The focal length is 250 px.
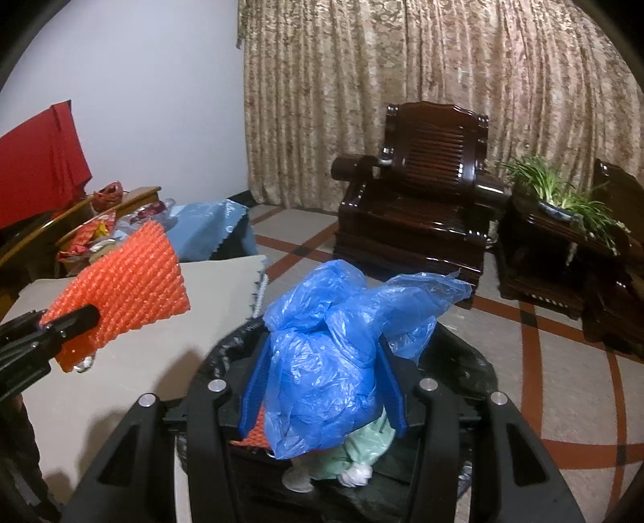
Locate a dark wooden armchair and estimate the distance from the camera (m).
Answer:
[423, 193], 1.469 m

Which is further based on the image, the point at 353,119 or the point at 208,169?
the point at 208,169

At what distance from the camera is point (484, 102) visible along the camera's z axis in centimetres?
110.7

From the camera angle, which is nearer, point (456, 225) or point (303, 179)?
point (456, 225)

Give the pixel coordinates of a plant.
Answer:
(564, 201)

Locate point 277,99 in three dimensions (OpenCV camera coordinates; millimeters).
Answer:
(-432, -1655, 1899)

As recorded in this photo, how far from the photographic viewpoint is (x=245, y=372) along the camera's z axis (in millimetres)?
83

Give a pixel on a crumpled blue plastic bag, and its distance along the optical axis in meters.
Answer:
(334, 362), 0.105 meters

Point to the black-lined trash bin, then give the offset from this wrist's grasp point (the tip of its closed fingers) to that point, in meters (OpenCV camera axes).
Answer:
(463, 354), offset (0.172, 0.063, 0.128)

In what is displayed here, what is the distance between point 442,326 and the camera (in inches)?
11.94

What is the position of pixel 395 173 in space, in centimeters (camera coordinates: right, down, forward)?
(48.0, -66.5, 149.6)

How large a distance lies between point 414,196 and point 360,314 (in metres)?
1.599

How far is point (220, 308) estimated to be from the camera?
16.23 inches

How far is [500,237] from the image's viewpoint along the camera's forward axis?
4.578ft

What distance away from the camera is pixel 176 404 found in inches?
2.58

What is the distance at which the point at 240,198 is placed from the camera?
2.497 metres

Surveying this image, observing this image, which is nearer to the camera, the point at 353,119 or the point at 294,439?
the point at 294,439

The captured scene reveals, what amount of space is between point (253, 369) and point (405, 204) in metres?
1.430

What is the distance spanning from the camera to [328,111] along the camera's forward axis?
1.782m

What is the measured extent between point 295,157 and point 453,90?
5.008 feet

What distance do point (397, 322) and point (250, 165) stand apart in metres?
2.739
